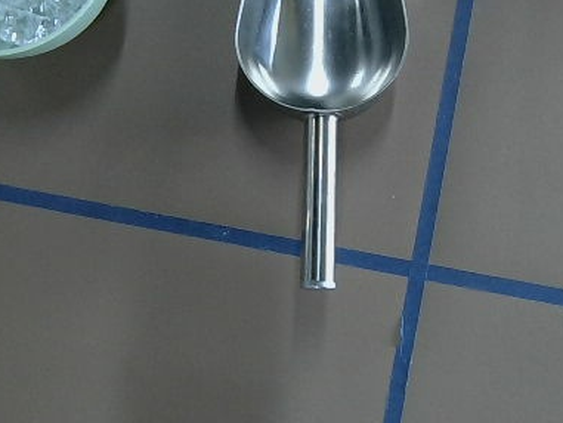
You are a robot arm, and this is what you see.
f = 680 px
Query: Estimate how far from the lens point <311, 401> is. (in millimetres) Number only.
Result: 409
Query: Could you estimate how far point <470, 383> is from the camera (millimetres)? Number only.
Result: 403
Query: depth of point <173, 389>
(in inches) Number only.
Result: 16.3
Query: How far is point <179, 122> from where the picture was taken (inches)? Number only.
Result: 16.6
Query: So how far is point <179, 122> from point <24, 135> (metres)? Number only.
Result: 0.096
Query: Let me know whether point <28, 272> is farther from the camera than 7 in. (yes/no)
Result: Yes.
